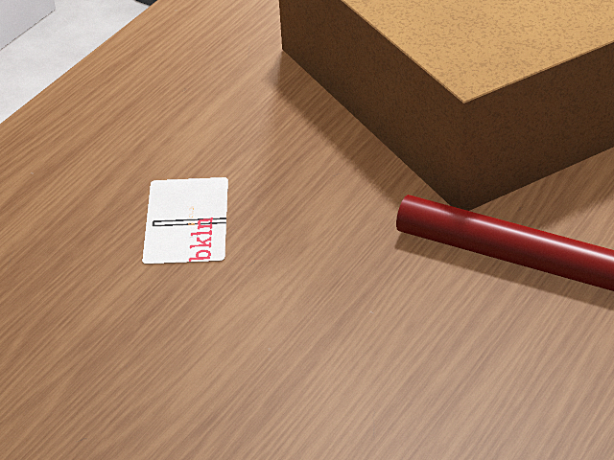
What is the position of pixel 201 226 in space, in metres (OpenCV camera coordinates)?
(-0.071, -0.002, 0.975)

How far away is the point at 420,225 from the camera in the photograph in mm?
941

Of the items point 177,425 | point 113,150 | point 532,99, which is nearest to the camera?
point 177,425

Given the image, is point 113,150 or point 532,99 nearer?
point 532,99

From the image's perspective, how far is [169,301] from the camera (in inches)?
36.33

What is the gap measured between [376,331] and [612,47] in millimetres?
250

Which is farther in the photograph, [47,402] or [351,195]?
[351,195]

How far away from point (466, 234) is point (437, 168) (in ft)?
0.215

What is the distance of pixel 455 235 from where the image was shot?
0.932 m

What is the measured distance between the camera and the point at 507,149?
3.150 feet

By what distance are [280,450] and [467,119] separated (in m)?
0.248

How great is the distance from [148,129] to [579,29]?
0.318 meters

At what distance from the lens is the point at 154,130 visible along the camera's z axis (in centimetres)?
105.9

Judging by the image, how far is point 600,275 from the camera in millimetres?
898

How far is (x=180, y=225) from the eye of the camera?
0.977 metres

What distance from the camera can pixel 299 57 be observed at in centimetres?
110.5

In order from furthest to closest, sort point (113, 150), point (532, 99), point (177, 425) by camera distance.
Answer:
point (113, 150) → point (532, 99) → point (177, 425)

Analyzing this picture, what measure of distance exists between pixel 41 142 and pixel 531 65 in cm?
36.0

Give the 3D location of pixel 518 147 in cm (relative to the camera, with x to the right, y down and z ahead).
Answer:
(14.0, -5.5, 96.4)

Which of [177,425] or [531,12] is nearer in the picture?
[177,425]

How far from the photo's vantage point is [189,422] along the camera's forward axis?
0.846 metres

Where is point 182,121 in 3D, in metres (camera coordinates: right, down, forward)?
(-0.091, -0.080, 1.066)

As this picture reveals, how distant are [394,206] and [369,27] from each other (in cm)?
12.3
